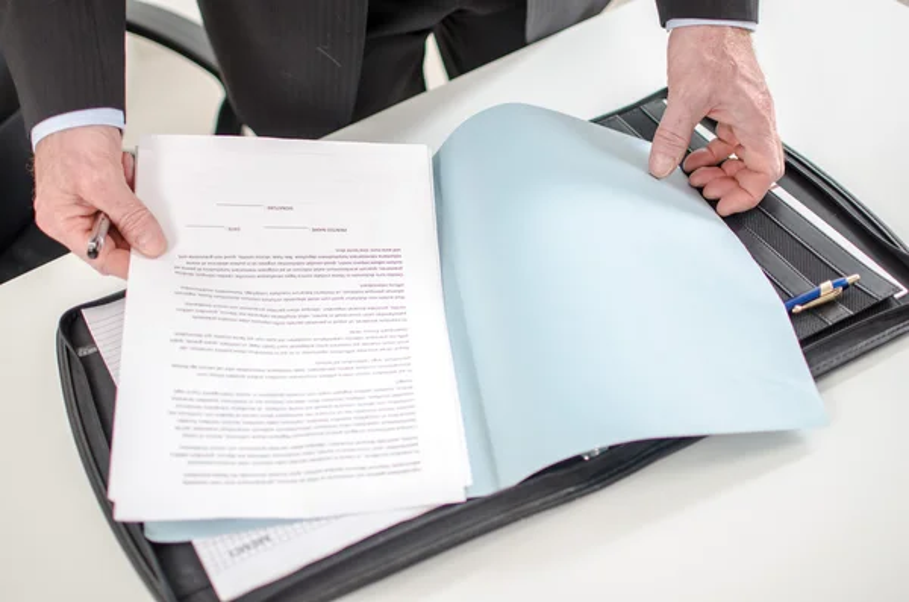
Operator: how far the shirt cuff with blue stripe at (709, 23) from the white document at (285, 337)
1: 42 cm
2: 403 cm
3: 89 cm
4: 189 cm
Robot: 1
Operator: Would a 54 cm slot accommodate the light blue paper at (591, 305) widthwise?
1: No
2: Yes
Robot: 2
Operator: Not the length, the width: how wide is the white document at (285, 337)?
1: 22 cm
2: 8 cm
3: 5 cm
4: 14 cm
Robot: 1
Operator: How far does the camera sit from the shirt cuff with blue stripe at (709, 23)?
1: 44 cm
2: 77 cm
Robot: 2
